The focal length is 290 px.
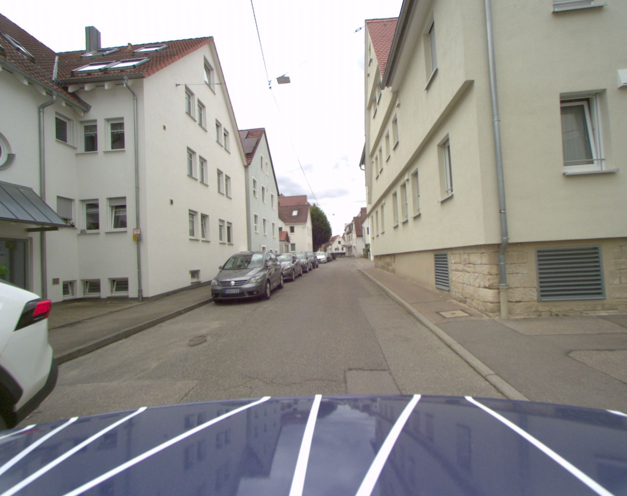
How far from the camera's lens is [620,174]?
487 centimetres

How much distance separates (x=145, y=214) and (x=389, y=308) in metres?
8.41

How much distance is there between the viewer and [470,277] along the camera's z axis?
5924 mm

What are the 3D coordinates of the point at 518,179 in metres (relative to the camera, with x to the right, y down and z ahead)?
(3.58, -1.19, 5.02)

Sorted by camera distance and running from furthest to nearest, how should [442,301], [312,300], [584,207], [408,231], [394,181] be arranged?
[394,181], [408,231], [312,300], [442,301], [584,207]

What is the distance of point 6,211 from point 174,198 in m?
4.81

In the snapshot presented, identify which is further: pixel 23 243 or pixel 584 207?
pixel 23 243

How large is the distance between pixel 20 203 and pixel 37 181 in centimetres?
118

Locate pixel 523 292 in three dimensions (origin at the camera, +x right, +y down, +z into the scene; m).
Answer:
(3.72, 0.79, 5.11)

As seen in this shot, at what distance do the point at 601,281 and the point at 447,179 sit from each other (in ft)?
11.7

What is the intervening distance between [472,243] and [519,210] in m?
0.94

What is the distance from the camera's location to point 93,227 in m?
11.0

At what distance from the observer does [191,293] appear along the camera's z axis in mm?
11700

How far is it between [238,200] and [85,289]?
10.1 meters

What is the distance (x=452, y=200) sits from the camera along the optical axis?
6.95m

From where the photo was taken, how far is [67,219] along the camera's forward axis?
32.5 feet

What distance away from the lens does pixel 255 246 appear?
2174 centimetres

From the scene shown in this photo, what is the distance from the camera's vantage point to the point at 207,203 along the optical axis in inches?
567

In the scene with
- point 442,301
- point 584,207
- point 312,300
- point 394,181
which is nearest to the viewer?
point 584,207

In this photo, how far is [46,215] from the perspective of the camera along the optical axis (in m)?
8.48

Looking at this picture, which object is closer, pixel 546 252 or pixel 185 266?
pixel 546 252

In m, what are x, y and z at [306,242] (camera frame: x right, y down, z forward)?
(-0.91, -0.71, 42.10)

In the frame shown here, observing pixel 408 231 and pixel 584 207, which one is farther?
pixel 408 231
